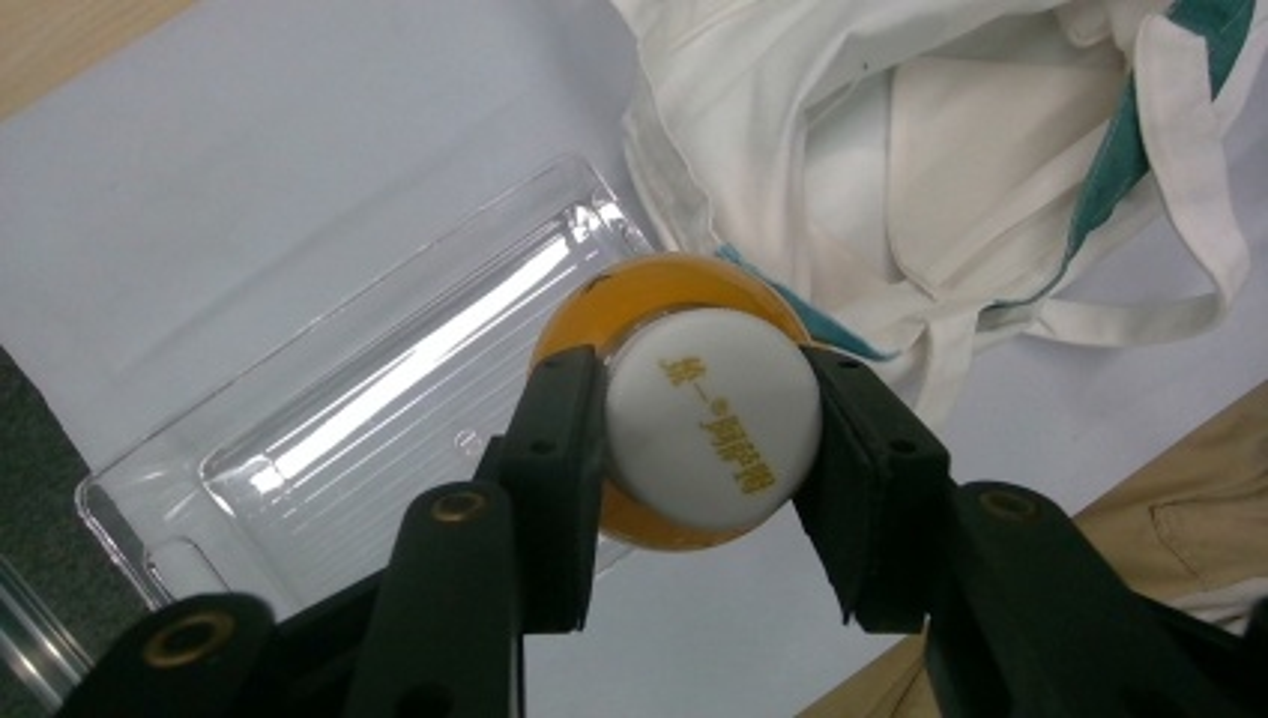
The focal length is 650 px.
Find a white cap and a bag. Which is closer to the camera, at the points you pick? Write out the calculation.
White cap: pixel (710, 378), depth ≈ 9.1 cm
Bag: pixel (913, 154), depth ≈ 35.6 cm
Depths: 9.1 < 35.6
Closer: white cap
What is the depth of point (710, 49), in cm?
32.8
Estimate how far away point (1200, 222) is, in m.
0.280
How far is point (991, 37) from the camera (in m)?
0.352
